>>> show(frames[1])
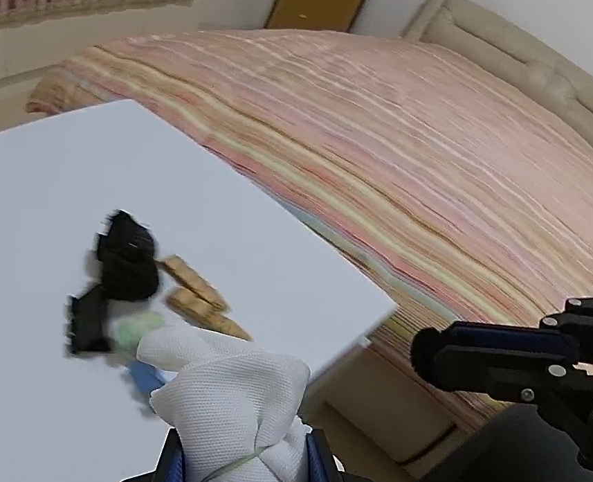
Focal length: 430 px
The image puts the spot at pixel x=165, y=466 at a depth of 0.086 m.
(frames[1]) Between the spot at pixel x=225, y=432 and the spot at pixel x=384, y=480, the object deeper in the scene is the spot at pixel x=384, y=480.
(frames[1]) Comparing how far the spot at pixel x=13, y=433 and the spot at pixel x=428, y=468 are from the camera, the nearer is the spot at pixel x=13, y=433.
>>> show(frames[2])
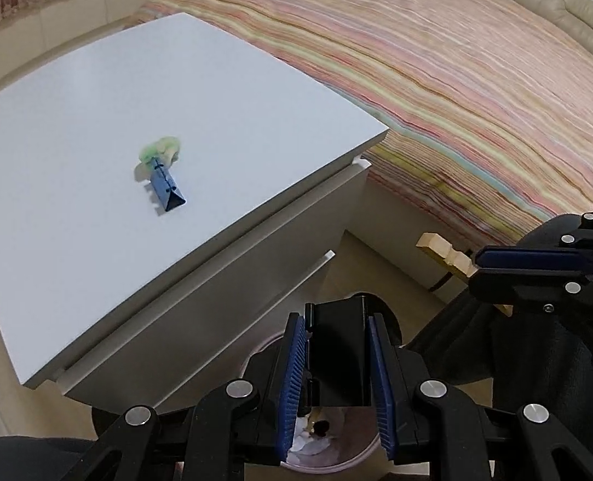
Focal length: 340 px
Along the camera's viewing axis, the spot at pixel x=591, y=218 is 0.126 m out.
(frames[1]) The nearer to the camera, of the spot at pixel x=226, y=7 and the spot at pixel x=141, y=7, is the spot at pixel x=141, y=7.
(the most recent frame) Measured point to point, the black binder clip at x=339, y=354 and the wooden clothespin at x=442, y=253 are 0.071 m apart.
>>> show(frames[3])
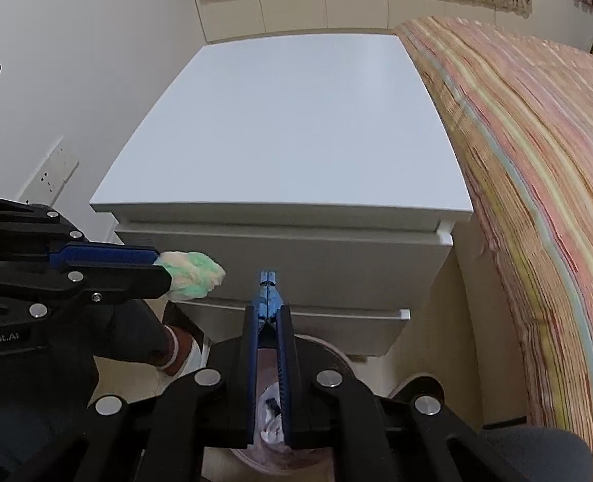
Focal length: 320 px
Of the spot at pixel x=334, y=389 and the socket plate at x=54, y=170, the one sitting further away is the socket plate at x=54, y=170.
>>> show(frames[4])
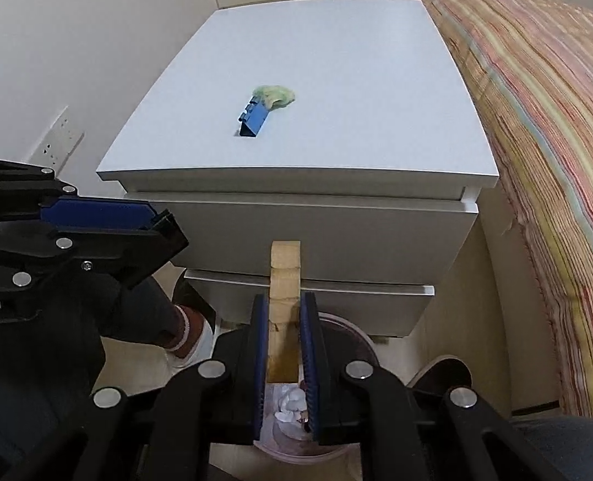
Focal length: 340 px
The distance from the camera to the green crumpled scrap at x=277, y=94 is 0.275 m.
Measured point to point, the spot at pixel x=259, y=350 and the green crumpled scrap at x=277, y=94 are 0.241 m apart.
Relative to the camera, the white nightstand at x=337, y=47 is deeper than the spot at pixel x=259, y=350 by 0.247 m.
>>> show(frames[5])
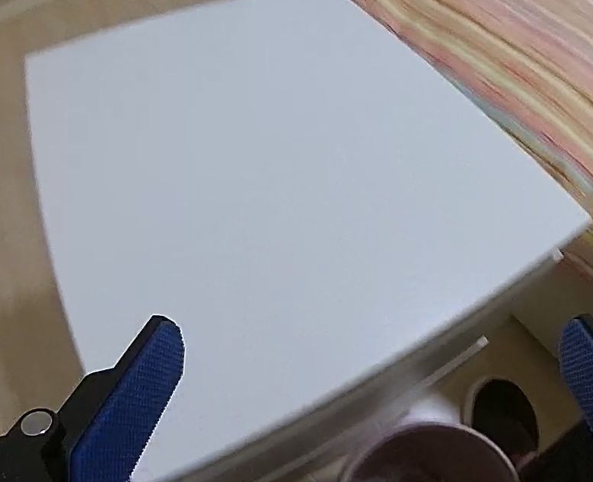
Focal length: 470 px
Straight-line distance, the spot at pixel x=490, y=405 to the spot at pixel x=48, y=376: 0.720 m.
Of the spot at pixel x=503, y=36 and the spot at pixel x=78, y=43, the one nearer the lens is the spot at pixel x=78, y=43.
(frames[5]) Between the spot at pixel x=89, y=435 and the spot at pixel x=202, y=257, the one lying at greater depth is the spot at pixel x=202, y=257.
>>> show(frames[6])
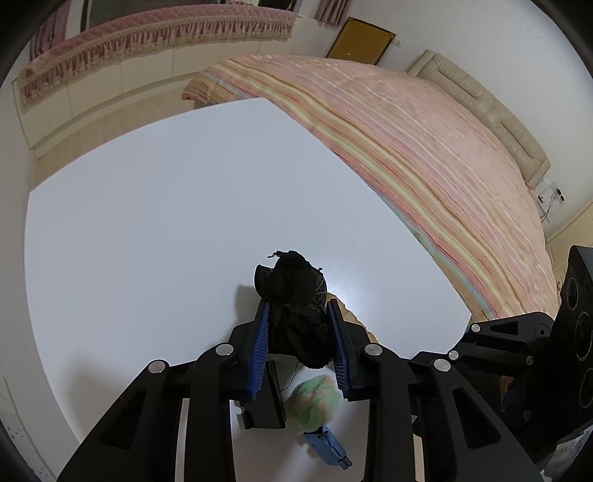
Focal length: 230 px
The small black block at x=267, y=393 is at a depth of 0.106 m.
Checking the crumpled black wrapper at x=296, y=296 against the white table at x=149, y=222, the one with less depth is the crumpled black wrapper.
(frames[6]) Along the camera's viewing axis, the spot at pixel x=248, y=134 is 0.222 m out.
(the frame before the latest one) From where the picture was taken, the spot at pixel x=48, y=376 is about 0.694 m away.
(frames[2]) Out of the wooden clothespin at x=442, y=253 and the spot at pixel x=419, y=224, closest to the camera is the wooden clothespin at x=442, y=253.
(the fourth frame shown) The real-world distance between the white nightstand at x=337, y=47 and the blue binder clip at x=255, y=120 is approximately 0.160 m.
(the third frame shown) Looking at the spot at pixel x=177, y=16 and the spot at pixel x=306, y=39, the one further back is the spot at pixel x=177, y=16.
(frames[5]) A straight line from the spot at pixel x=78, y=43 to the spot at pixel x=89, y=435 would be 0.424 m long.
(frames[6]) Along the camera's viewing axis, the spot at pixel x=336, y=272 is 0.170 m out.
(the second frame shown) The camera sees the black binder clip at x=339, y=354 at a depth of 0.116 m.
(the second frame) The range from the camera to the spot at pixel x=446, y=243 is 0.150 m.
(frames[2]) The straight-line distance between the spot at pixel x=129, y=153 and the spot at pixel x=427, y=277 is 0.585 m.
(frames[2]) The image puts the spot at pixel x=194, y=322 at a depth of 0.266 m.
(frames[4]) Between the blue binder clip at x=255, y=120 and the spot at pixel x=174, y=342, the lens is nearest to the blue binder clip at x=255, y=120.
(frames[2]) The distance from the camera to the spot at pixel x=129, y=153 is 0.235 m.
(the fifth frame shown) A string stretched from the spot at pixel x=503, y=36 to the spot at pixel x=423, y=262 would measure 0.506 m.
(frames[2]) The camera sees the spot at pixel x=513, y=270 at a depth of 0.126 m.
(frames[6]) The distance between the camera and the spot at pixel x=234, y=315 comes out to 0.134 m.
